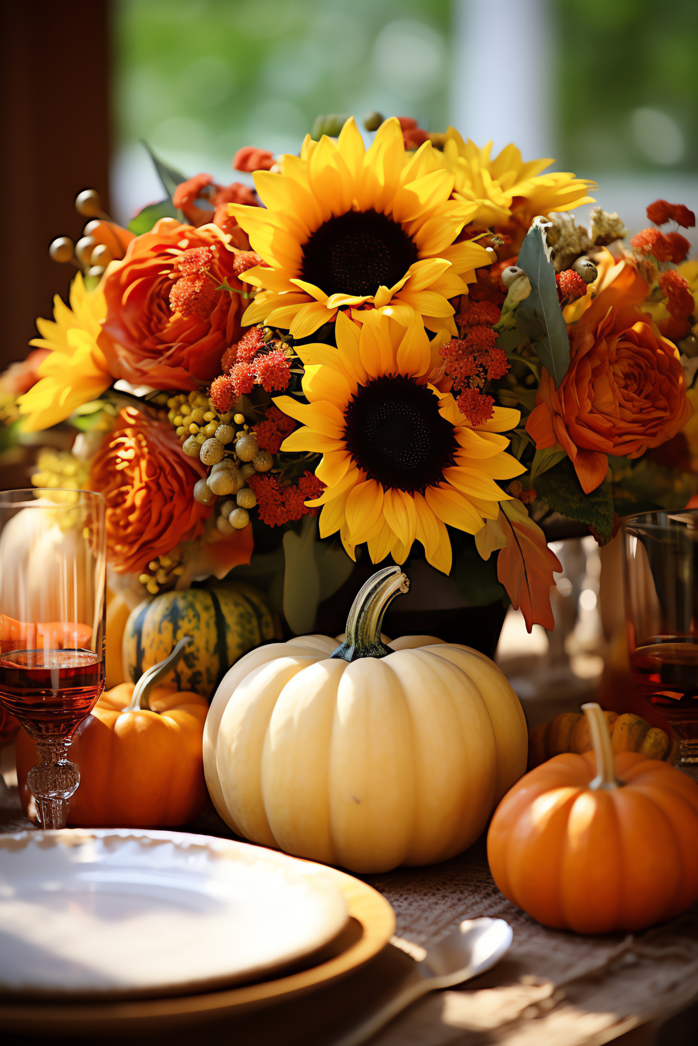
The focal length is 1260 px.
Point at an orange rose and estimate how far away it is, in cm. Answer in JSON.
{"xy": [612, 385], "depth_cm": 73.5}
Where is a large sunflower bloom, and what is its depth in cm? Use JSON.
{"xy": [396, 444], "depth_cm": 73.7}
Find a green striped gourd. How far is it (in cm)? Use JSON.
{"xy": [207, 630], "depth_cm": 77.6}
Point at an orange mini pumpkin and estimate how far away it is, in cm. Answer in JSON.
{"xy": [134, 756], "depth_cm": 70.7}
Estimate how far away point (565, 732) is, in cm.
74.0
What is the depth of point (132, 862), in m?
0.594
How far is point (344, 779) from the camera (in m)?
0.655
